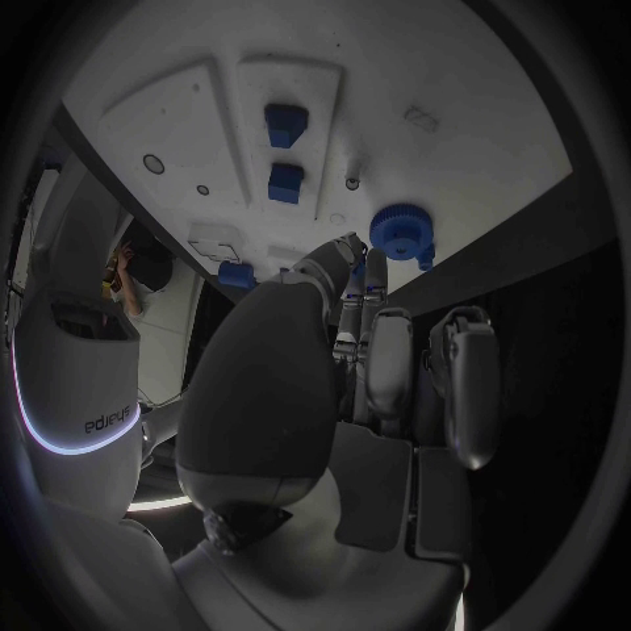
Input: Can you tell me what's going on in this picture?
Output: A grey robotic hand reaches over a pale work surface that holds several blue parts, with part of a robot's body and a person's arm visible to the left.
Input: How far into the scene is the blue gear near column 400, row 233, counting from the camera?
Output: About 141 millimetres.
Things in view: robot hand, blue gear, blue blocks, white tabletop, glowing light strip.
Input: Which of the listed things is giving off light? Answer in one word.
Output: Strip
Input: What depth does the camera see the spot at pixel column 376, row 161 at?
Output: About 102 millimetres.
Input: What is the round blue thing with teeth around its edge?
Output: A blue gear
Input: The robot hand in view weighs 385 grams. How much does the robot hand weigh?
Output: 385 grams
